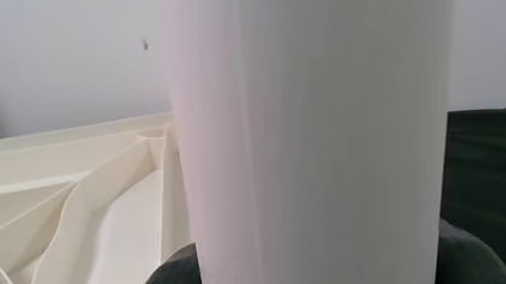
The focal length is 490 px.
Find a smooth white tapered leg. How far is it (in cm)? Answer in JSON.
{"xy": [308, 30], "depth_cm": 5.1}
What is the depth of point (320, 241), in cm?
5.6
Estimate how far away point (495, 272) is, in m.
0.07
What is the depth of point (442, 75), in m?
0.06
